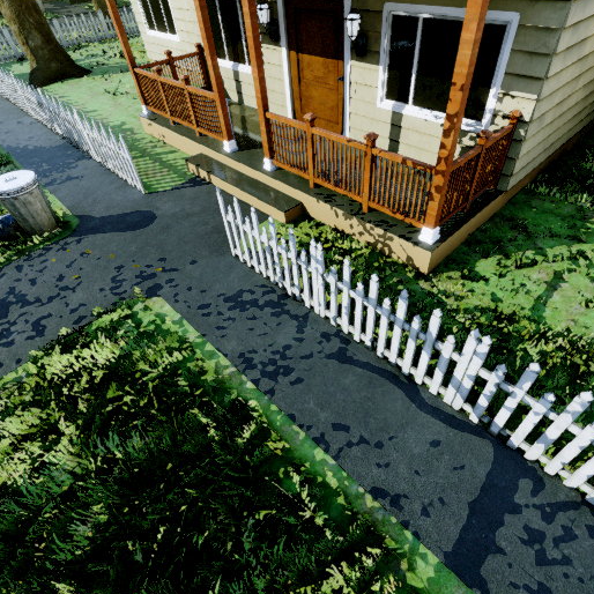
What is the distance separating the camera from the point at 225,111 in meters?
6.82

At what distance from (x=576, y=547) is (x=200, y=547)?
296cm

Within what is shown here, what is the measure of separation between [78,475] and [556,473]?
4.41 m

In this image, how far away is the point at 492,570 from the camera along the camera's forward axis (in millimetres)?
2654

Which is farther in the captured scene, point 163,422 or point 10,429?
point 10,429

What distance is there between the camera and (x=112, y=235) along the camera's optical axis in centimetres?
639

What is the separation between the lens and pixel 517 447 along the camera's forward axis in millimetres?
3289

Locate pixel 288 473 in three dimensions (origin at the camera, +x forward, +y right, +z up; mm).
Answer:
(3329, -72, -1618)

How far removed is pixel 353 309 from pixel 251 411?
5.61 feet

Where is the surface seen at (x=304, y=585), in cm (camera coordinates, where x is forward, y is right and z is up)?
(274, 6, -221)

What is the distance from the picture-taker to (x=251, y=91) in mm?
8746

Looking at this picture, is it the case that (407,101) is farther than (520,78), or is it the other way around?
(407,101)

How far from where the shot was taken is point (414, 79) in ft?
18.9

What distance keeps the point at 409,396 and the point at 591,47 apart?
5.54 meters

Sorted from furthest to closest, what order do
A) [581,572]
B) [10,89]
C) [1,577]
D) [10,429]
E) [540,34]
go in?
[10,89], [540,34], [10,429], [1,577], [581,572]

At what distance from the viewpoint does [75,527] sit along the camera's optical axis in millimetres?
3087

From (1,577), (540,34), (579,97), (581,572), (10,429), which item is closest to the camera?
(581,572)

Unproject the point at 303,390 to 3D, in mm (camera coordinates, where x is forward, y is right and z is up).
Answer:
(3927, 77, -1005)

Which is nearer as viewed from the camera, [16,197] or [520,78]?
[520,78]

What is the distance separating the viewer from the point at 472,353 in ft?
9.96

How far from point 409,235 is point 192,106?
17.3ft

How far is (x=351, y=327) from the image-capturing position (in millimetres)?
4286

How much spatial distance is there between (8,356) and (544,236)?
7393 millimetres
